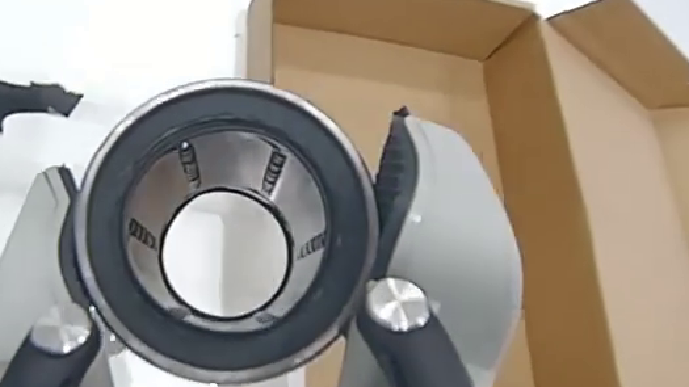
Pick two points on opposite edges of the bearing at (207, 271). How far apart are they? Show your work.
Actual size ≈ 5.0 cm
Edge pixels: (166, 370), (284, 91)
Size in pixels = sqrt((284 - 166)^2 + (370 - 91)^2) = 303 px
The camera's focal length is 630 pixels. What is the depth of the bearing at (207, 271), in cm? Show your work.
Depth = focal length * actual size / size in pixels = 630 * 5.0 / 303 = 10.4 cm
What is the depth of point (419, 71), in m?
0.49
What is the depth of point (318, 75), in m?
0.46
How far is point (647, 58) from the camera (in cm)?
50.8
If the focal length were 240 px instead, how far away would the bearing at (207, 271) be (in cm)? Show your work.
Depth = focal length * actual size / size in pixels = 240 * 5.0 / 303 = 4.0 cm
